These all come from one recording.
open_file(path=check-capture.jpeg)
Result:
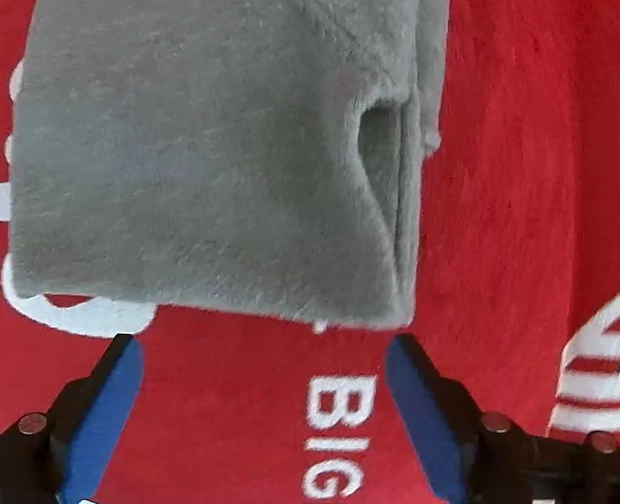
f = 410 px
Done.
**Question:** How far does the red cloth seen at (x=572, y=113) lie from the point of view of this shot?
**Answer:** 206 mm

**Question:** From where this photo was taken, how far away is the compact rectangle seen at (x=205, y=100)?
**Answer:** 168 mm

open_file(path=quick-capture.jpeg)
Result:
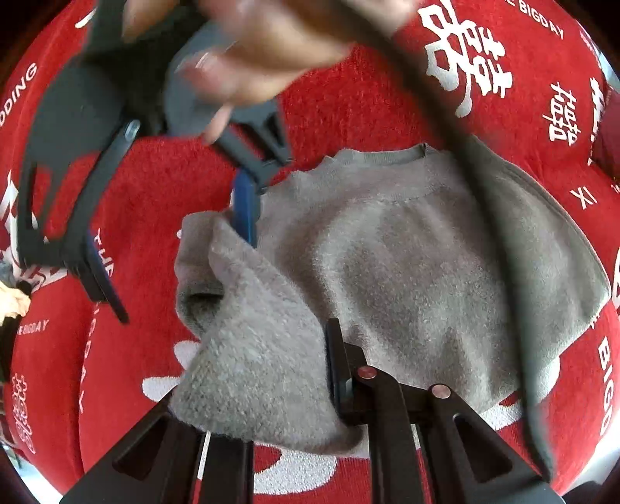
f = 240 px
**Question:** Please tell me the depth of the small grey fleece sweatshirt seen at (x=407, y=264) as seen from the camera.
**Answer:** 172 mm

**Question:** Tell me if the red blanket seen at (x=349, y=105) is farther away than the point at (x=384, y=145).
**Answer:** no

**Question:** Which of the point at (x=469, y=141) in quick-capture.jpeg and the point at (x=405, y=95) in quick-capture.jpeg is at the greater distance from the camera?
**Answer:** the point at (x=469, y=141) in quick-capture.jpeg

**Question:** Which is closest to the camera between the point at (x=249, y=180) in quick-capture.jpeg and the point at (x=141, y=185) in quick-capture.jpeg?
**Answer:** the point at (x=249, y=180) in quick-capture.jpeg

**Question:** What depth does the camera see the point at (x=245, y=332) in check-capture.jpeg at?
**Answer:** 208 mm

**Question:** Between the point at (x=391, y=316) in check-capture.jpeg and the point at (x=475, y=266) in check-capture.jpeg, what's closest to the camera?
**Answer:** the point at (x=391, y=316) in check-capture.jpeg

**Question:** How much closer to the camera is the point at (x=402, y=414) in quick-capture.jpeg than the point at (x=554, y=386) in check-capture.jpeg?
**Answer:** 159 mm

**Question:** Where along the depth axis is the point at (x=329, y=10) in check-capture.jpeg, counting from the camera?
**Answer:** 143 mm

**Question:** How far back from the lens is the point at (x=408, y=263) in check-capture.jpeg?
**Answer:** 162 mm

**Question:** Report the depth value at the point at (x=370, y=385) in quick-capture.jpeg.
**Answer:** 71 mm

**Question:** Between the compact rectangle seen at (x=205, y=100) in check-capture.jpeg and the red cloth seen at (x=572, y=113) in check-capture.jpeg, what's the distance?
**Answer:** 215 mm

